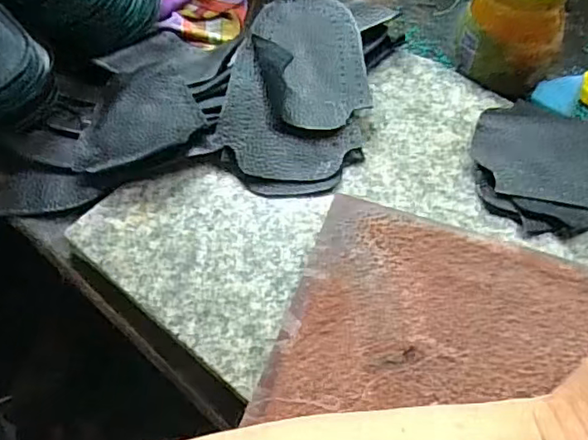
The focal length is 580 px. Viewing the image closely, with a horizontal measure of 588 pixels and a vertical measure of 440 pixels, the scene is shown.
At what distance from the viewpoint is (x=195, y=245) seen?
1.141 feet

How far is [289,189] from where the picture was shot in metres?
0.37

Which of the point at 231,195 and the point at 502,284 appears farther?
the point at 231,195

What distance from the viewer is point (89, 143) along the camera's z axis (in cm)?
38.9

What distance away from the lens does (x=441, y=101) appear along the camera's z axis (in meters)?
0.41

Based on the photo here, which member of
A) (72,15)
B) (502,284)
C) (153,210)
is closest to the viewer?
(502,284)

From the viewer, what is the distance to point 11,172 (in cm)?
40.4

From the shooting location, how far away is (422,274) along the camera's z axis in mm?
312

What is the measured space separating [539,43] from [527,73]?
0.02 m

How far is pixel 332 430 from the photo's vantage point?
0.23 meters

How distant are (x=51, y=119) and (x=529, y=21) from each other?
13.14 inches

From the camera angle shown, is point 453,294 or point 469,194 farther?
point 469,194

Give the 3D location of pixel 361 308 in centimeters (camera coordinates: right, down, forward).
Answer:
(3.5, 4.7, 30.1)

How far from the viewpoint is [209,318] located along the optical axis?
1.061 feet

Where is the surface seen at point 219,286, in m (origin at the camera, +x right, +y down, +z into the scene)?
(-0.043, 0.038, 0.334)

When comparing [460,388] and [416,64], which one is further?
[416,64]

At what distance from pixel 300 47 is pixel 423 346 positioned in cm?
22.3

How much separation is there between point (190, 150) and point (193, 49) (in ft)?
0.41

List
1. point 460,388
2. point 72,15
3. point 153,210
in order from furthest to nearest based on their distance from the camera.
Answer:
point 72,15 → point 153,210 → point 460,388

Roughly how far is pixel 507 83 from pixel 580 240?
0.13 meters

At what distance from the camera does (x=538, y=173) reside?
36.0cm

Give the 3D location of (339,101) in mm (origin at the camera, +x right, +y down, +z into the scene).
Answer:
(31, -79, 381)

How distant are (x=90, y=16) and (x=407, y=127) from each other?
0.24 meters
